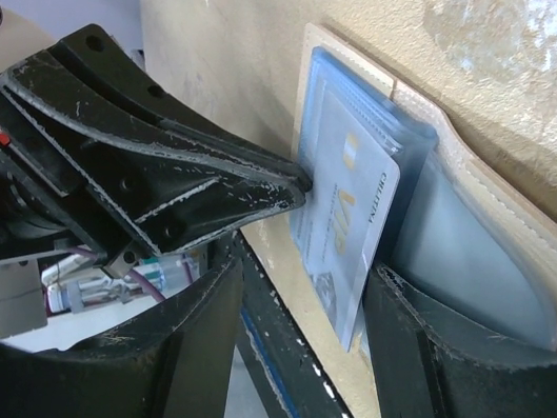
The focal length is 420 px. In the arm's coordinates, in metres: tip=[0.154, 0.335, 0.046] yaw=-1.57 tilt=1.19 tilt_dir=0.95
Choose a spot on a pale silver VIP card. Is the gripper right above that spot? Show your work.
Pale silver VIP card: at (340, 220)
Where the gripper would land: (338, 258)
Gap right in the picture ~ 0.002 m
Gap up in the picture ~ 0.016 m
Picture right, in the arm's axes = (cos(yaw), sin(yaw)) = (cos(-1.57), sin(-1.57)) = (0.001, -1.000)
Picture up, in the arm's axes = (-sin(yaw), cos(yaw)) = (1.000, 0.001)
Move = gap right * picture right + gap up * picture up = 0.002 * (0.001, -1.000) + 0.016 * (1.000, 0.001) = (0.016, -0.002) m
New position = tip + move = (0.154, 0.335) + (0.016, -0.002) = (0.170, 0.333) m
Length of the move = sqrt(0.016**2 + (-0.002)**2) = 0.016 m
Lined up (within 0.02 m)? 0.016 < 0.02, so yes
